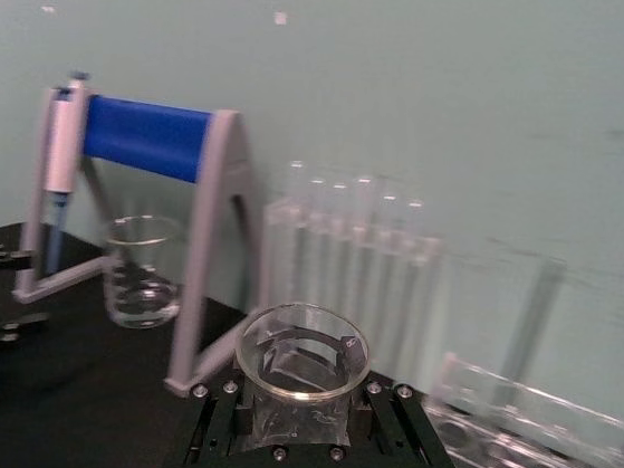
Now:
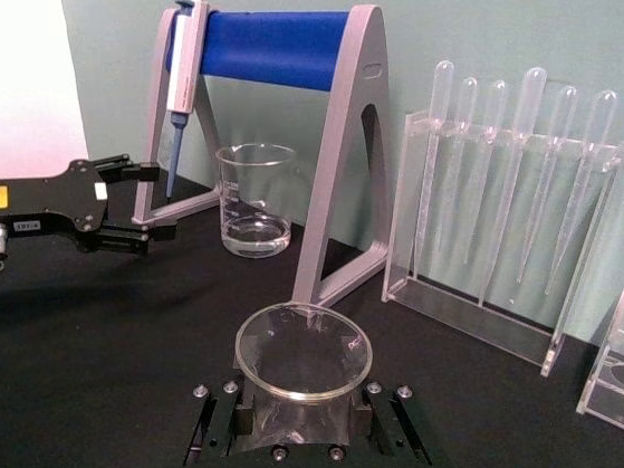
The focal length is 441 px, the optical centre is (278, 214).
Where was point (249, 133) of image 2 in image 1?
[140, 199]
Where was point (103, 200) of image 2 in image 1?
out of view
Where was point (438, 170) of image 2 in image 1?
[303, 247]
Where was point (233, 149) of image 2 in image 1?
[120, 221]
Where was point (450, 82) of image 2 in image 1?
[302, 179]
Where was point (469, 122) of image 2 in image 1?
[319, 214]
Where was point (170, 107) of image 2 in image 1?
[50, 187]
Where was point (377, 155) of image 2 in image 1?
[250, 234]
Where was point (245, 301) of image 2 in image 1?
[126, 378]
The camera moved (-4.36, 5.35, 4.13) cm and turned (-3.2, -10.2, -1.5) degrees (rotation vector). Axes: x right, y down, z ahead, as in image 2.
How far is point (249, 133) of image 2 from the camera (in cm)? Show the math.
Same point in image 1: (140, 199)
Lens distortion: small
Corrected for the turn = (140, 199) rotated by (3.2, 10.2, 1.5) degrees = (223, 173)
Parallax in y = 173 − 133 = 40 px
Pixels from centre = 173 − 214 = -41 px
Depth = (focal length × move down − pixels from centre × move ahead) / parallax = (441 × 5.35 − (-41) × 4.13) / 40 = (2359.35 − (-169.33)) / 40 = 2528.68 / 40 = 63.2 cm
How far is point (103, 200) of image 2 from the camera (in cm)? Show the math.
Same point in image 1: out of view, so can't triangulate
Depth ≈ 35.1 cm
